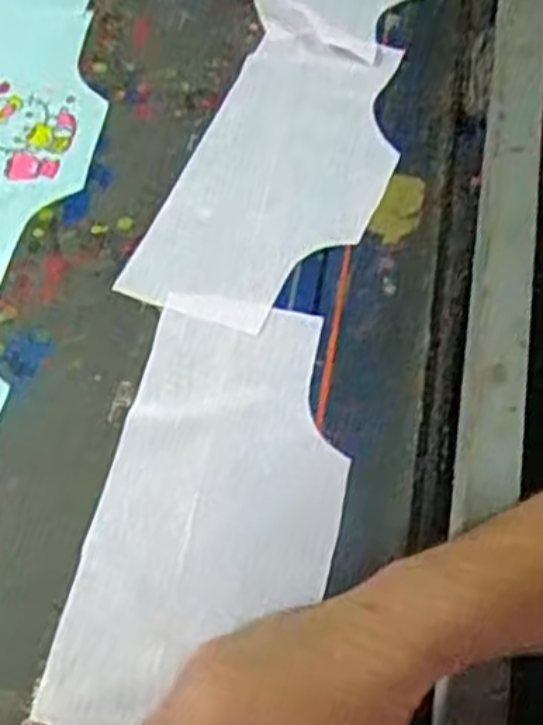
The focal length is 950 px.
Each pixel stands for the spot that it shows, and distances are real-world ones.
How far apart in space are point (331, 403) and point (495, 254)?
0.168 metres

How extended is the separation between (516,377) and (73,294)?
29.2cm

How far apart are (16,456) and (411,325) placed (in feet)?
0.889

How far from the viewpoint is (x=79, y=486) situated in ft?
1.807

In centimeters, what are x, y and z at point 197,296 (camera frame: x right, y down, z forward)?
(-4.9, -4.2, 62.1)

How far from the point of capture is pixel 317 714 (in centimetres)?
36.7

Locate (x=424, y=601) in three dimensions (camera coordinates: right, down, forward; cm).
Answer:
(6.5, 10.2, 39.9)

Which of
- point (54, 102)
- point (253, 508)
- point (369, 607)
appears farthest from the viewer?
point (54, 102)

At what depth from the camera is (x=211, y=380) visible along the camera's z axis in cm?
58.8

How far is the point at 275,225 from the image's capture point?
2.146 feet

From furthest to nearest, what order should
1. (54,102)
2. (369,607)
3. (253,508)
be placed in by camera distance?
(54,102) → (253,508) → (369,607)

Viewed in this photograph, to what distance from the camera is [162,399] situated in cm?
58.1

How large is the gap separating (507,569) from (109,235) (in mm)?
371

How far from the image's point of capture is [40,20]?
0.769 m

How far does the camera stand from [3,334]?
1.981 ft

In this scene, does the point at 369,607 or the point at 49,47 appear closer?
the point at 369,607

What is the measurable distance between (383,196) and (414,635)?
36.1 centimetres

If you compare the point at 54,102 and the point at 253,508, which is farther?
the point at 54,102

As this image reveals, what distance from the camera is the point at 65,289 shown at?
2.045 feet

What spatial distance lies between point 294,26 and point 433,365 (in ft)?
0.972

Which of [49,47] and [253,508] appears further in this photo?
[49,47]

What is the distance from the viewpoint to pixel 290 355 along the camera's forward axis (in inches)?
23.37

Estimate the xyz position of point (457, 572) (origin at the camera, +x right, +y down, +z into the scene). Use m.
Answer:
(0.081, 0.091, 0.408)
